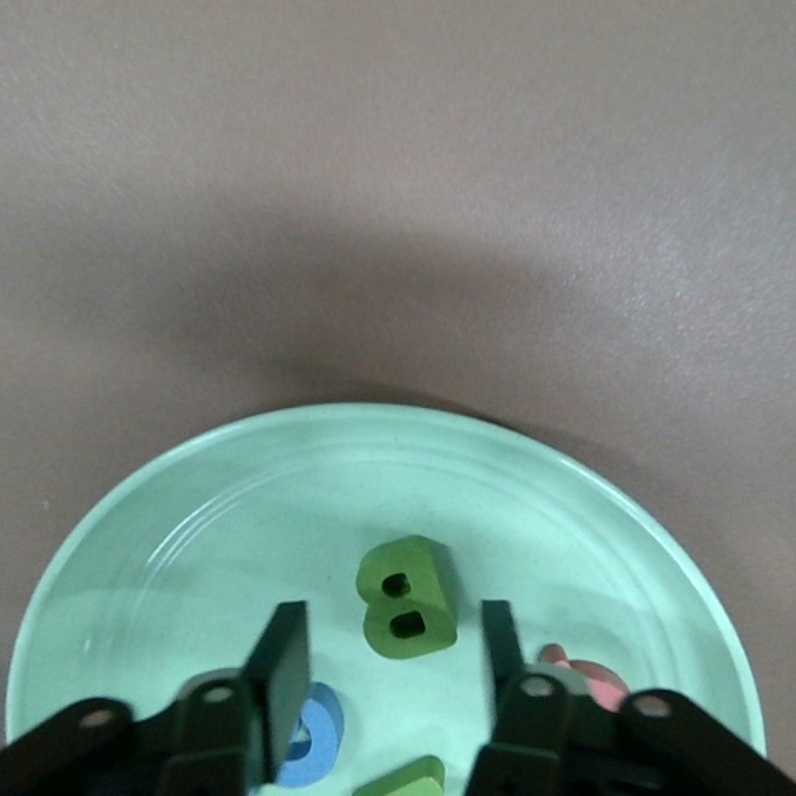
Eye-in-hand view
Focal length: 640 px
[request] Does the end effector need a leftward or rightward shift to align with the mint green plate near 259,514?
Options: left | right
[reply] left
[request] Relative to the claw's center line in the wrist camera, how far up or down is the mint green plate near 259,514?
Options: 27 mm up | 27 mm down
[reply] 27 mm up
[request] The mint green plate near 259,514 — how far ahead of the fingertips along the approach axis?
[reply] 16 mm
